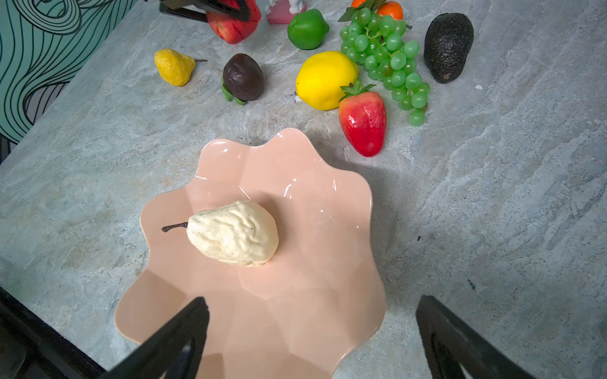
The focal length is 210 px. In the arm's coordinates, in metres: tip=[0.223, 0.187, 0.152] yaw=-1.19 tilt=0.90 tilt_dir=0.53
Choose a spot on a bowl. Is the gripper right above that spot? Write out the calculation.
Bowl: pixel (328, 295)
Where the gripper would land: (332, 296)
Offset right in the picture ≈ -0.004 m
Offset up in the picture ≈ 0.001 m
Picture right, in the arm's axes = (cos(yaw), sin(yaw)) = (cos(-1.19), sin(-1.19)) = (0.372, -0.928)
Picture up, in the arm's axes = (-sin(yaw), cos(yaw)) = (0.928, 0.372)
Move = offset right × picture right + offset up × picture up = -0.004 × (0.372, -0.928) + 0.001 × (0.928, 0.372) = (-0.001, 0.004) m
Target = tip + move = (0.223, 0.187) + (-0.001, 0.004) = (0.222, 0.191) m
Length of the move = √((-0.001)² + 0.004²) = 0.004 m
Lined up (within 0.02 m)? 0.004 < 0.02, so yes
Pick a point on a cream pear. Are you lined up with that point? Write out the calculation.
Cream pear: pixel (235, 233)
Where the gripper would land: (332, 296)
Offset right in the picture ≈ -0.086 m
Offset up in the picture ≈ 0.052 m
Picture right, in the arm's axes = (cos(yaw), sin(yaw)) = (cos(-1.19), sin(-1.19)) = (0.372, -0.928)
Picture up, in the arm's axes = (-sin(yaw), cos(yaw)) = (0.928, 0.372)
Move = offset right × picture right + offset up × picture up = -0.086 × (0.372, -0.928) + 0.052 × (0.928, 0.372) = (0.016, 0.099) m
Target = tip + move = (0.223, 0.187) + (0.016, 0.099) = (0.239, 0.286) m
Length of the move = √(0.016² + 0.099²) = 0.100 m
Lined up (within 0.02 m)? 0.100 ≥ 0.02, so no
